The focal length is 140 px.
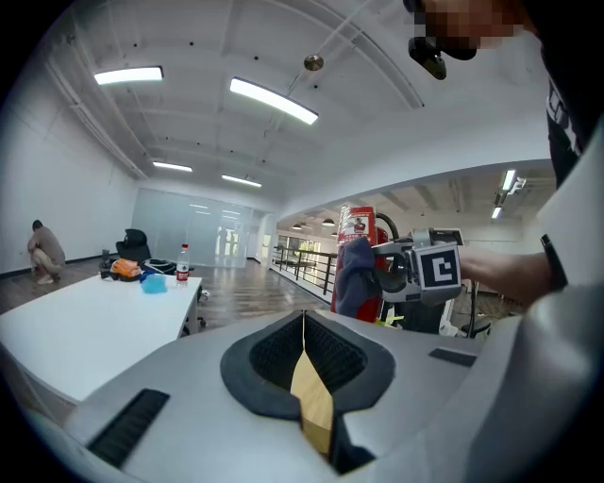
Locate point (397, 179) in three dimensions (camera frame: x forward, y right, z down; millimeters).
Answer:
(1883, 1476, -955)

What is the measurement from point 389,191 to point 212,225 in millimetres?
5345

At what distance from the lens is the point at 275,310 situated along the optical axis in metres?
2.160

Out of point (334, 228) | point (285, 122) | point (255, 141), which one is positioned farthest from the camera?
point (334, 228)

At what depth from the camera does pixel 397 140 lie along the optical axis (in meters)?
1.833

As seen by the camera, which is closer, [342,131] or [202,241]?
[342,131]

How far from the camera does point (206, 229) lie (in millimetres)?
4507

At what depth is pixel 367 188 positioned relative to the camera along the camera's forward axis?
2.363 m

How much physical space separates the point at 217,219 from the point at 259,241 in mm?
1899

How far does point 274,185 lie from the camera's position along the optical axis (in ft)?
18.338

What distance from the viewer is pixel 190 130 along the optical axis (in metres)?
2.678

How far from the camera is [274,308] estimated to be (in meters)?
2.231

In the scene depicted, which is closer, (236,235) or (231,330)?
(231,330)

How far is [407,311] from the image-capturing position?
2.428 feet

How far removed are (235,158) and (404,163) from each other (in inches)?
183.13

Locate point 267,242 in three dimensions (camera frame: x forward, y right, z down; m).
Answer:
(5.596, -1.413, 0.082)

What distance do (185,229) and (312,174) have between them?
463.3 centimetres

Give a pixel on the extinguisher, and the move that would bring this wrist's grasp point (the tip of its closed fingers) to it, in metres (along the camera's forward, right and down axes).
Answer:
[357, 224], offset (0.237, 0.129, -0.094)
